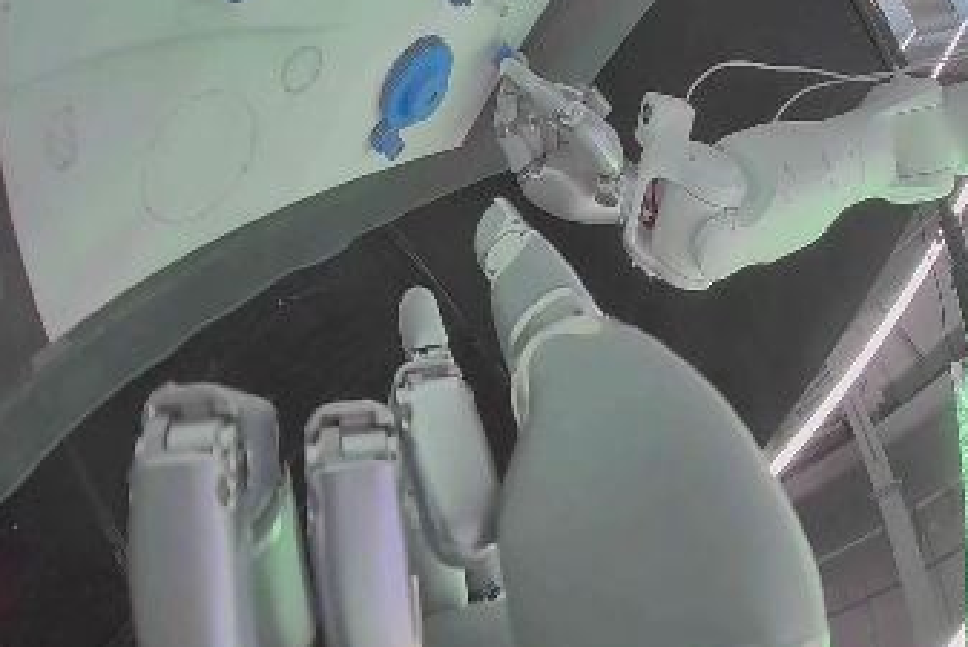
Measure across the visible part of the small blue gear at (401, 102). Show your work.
Physical size ≈ 7.8 cm
Edge pixels: (371, 142), (446, 45)
Size in pixels = √((446 − 371)² + (142 − 45)²) = 123 px
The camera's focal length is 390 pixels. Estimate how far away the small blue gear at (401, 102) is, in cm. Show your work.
Distance from the camera = focal length × physical size ÷ size in pixels = 390 × 7.8 ÷ 123 = 24.7 cm
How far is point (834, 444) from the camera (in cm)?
222.9
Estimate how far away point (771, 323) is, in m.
1.10
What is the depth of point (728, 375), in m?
1.14
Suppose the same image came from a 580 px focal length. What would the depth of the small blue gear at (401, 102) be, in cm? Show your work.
Distance from the camera = focal length × physical size ÷ size in pixels = 580 × 7.8 ÷ 123 = 36.8 cm
